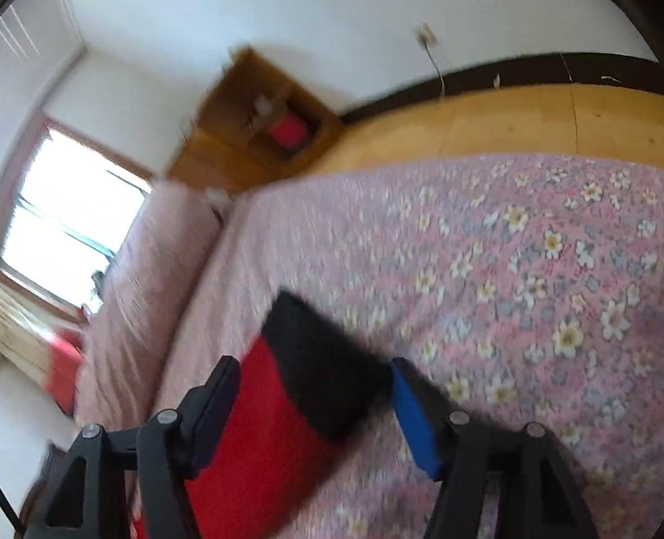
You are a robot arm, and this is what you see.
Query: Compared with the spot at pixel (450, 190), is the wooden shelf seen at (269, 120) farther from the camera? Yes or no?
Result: Yes.
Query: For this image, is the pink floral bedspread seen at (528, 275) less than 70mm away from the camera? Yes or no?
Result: No.
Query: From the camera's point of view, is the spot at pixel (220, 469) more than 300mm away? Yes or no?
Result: No.
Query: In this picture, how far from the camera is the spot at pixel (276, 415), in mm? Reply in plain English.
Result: The scene depth at the spot at pixel (276, 415) is 136mm.
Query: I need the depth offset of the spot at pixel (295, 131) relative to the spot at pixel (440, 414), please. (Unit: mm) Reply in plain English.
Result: The camera's distance to the spot at pixel (295, 131) is greater than its distance to the spot at pixel (440, 414) by 1426mm.
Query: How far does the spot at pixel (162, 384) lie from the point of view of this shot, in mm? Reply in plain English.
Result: The z-distance from the camera to the spot at pixel (162, 384) is 390mm.
